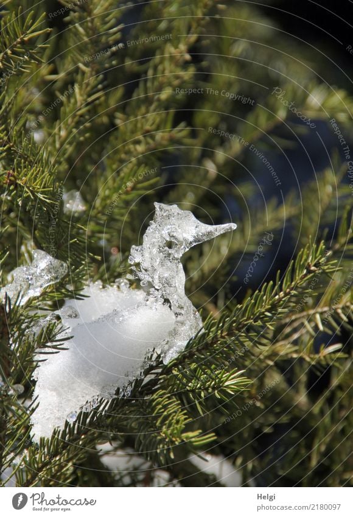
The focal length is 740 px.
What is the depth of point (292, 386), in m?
0.435
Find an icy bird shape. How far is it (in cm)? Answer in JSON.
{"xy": [122, 323], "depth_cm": 33.4}
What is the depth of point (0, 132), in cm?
33.9
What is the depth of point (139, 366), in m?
0.341
